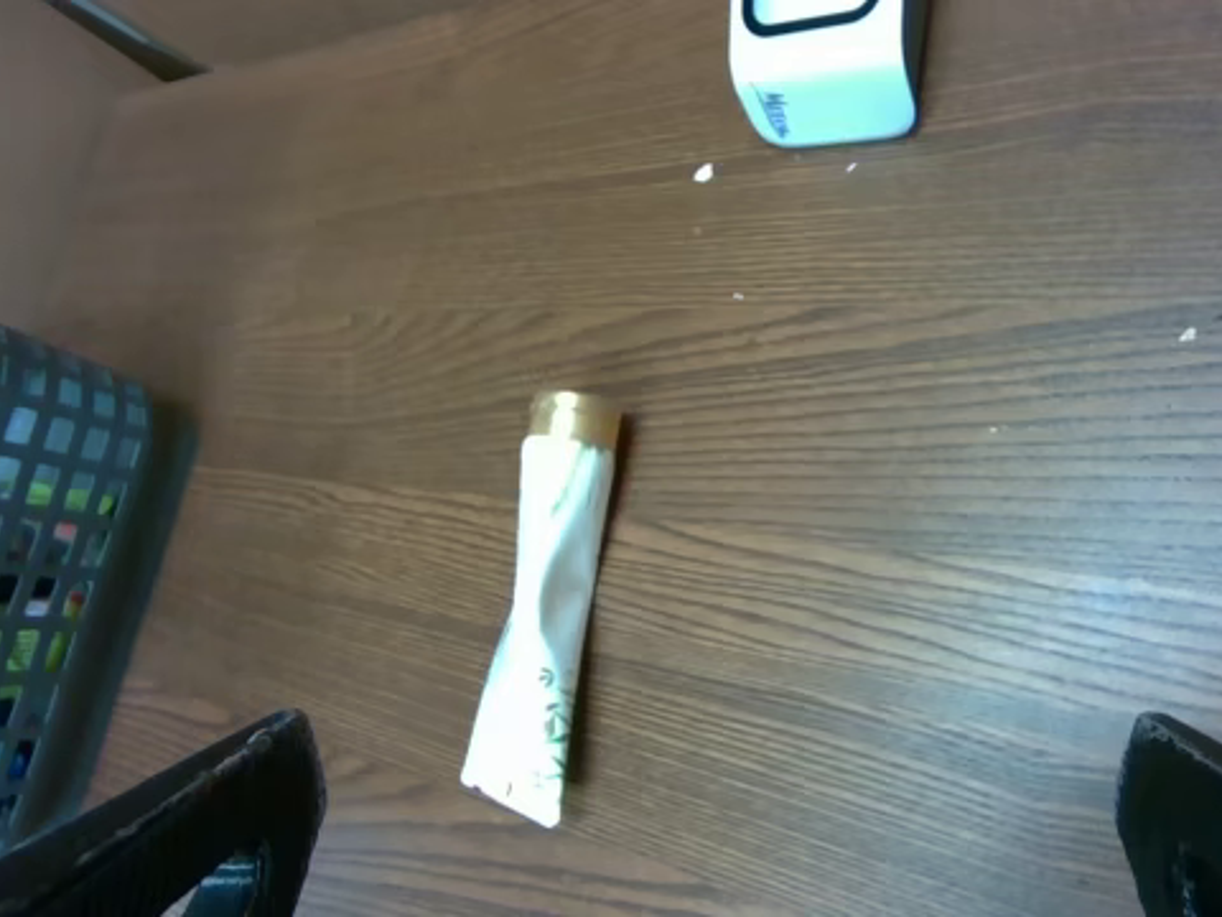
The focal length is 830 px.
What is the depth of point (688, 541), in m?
0.426
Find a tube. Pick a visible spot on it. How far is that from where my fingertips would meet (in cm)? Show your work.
Where the fingertips would meet: pixel (713, 758), depth ≈ 9.5 cm
Tube: pixel (566, 457), depth ≈ 42.1 cm
Ahead = object depth - fingertip depth = 42.1 - 9.5 = 32.6 cm
Right of the fingertips ≈ -7.6 cm
Down from the fingertips ≈ -3.4 cm
Distance = √(ahead² + right² + down²) = √(32.6² + (-7.6)² + (-3.4)²) = 33.6 cm
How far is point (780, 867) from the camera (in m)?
0.364
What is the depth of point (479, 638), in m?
0.470
